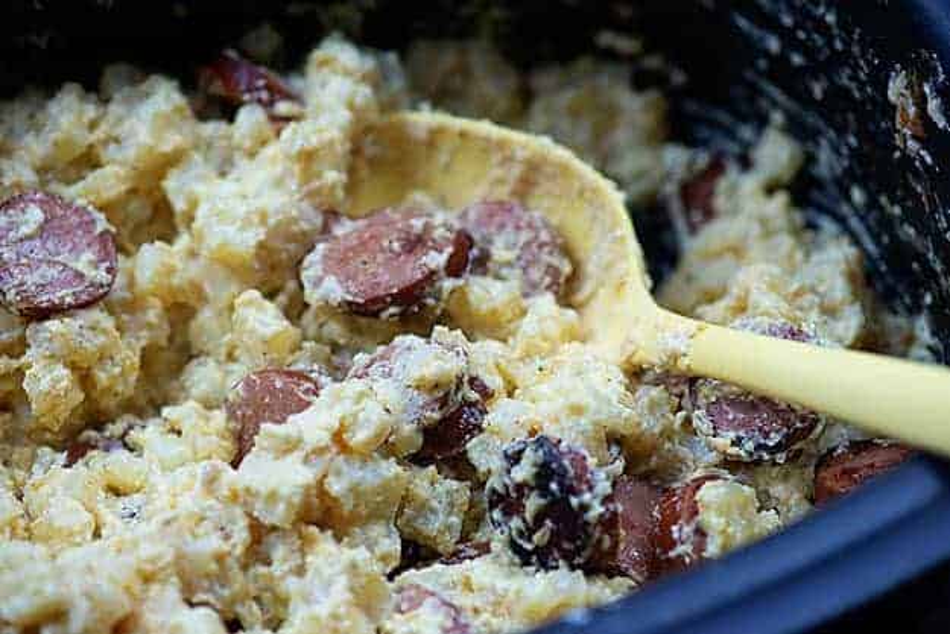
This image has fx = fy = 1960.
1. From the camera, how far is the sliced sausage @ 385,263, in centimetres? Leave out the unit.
38
